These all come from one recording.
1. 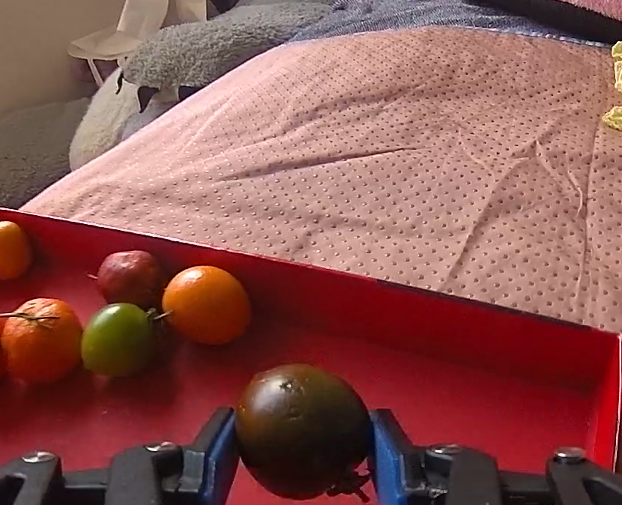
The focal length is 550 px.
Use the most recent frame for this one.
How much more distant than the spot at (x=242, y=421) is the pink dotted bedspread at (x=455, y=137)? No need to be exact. Approx. 214 mm.
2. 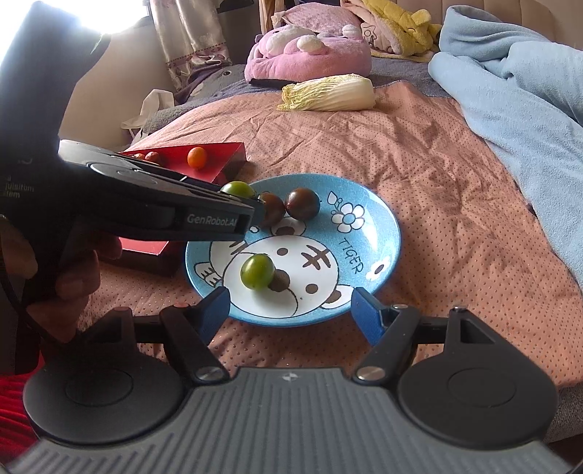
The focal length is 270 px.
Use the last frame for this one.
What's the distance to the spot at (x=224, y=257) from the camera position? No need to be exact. Approx. 275 mm.
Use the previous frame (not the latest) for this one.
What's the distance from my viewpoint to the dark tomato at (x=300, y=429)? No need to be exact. Approx. 118 mm.
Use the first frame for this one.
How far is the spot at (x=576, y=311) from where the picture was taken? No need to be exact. Approx. 224 mm.
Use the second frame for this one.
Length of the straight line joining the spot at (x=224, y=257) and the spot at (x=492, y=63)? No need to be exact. Approx. 817 mm.
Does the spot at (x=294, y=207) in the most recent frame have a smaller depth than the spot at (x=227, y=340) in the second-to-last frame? No.
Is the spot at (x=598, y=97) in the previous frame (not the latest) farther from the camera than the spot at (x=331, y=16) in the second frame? No.
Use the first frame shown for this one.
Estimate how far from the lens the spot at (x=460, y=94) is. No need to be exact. Approx. 379 mm.
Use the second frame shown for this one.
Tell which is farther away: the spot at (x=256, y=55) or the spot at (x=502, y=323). The spot at (x=256, y=55).
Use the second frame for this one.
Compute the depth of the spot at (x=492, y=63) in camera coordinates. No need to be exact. Approx. 488 mm.
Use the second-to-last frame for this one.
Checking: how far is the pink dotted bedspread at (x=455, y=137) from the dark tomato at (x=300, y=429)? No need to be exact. Approx. 263 mm.
